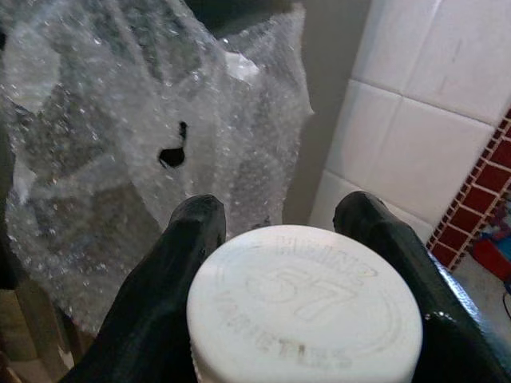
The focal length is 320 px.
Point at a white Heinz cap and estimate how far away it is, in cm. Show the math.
Pixel: (293, 303)
Opposite edges: (188, 304), (416, 304)
Apparent size = 416 − 188 = 228 px
Physical size ≈ 4.1 cm
Distance = focal length × physical size / apparent size = 320 × 4.1 / 228 = 5.8 cm
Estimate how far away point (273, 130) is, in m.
0.403
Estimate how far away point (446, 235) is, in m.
0.647
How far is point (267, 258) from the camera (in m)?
0.064
